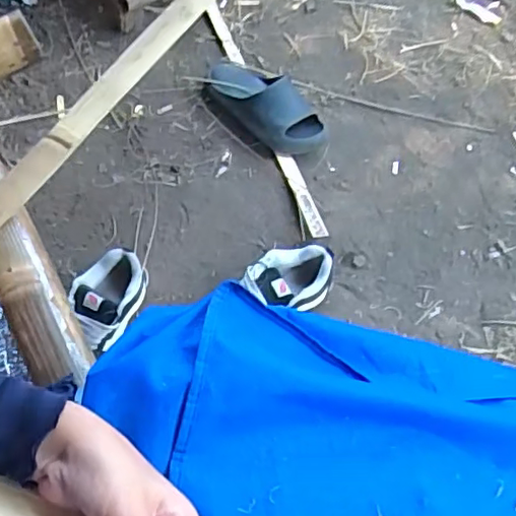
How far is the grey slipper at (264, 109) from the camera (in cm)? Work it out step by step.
Edges: (214, 65), (318, 149)
Actual span across the view ≈ 28.4 cm
Apparent span = √((318 − 214)² + (149 − 65)²) = 134 px
Focal length ≈ 610 px
Depth = focal length × actual span ÷ apparent span = 610 × 28.4 ÷ 134 = 129.3 cm
